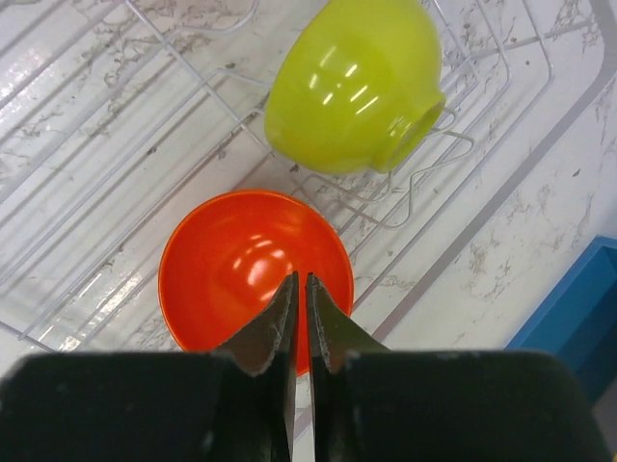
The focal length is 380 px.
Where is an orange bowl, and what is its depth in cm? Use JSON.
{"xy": [229, 254], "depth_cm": 26.5}
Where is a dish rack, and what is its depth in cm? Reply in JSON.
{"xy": [133, 100], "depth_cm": 23.9}
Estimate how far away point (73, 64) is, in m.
0.224
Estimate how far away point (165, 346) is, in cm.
28.3
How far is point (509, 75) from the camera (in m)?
0.343
